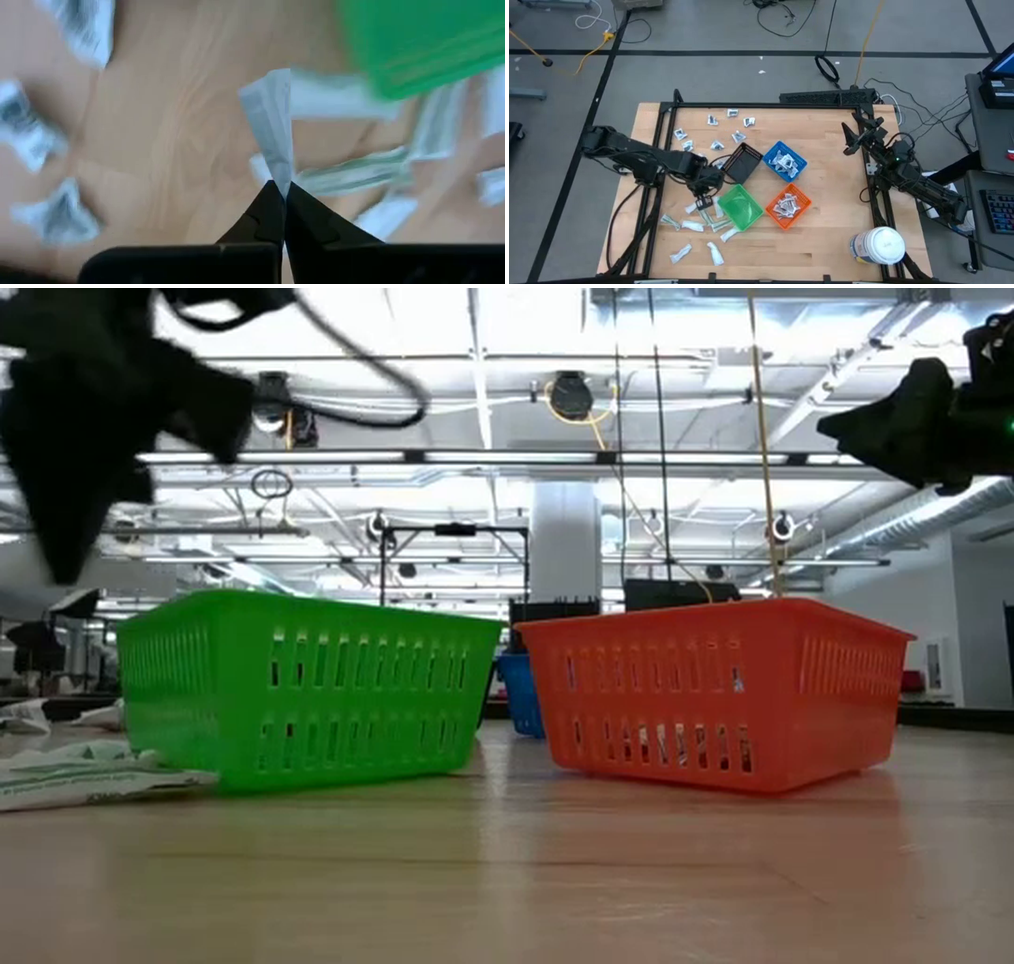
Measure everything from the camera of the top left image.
(1) From where this photo was taken, how far away is the surface at (142, 175)? No need to be exact. Use a full sentence.
Solution: The surface at (142, 175) is at a depth of 18 centimetres.
(2) Estimate how far from the lens the surface at (401, 22) is. No need to be exact. Use a full sentence.
Solution: The surface at (401, 22) sits 16 centimetres from the camera.
(3) Depth reading at the surface at (135, 114)? No need to be exact. Use a full sentence.
Solution: In this image, the depth of the surface at (135, 114) is roughly 17 centimetres.
(4) distance camera the surface at (401, 228)
No need to be exact. Use a full sentence.
Solution: The surface at (401, 228) is at a depth of 21 centimetres.
(5) From the camera's point of view, is the surface at (240, 191) or the surface at (106, 89) farther away? Use a full sentence.
Solution: Of the surface at (106, 89) and the surface at (240, 191), the one with the larger depth is the surface at (240, 191).
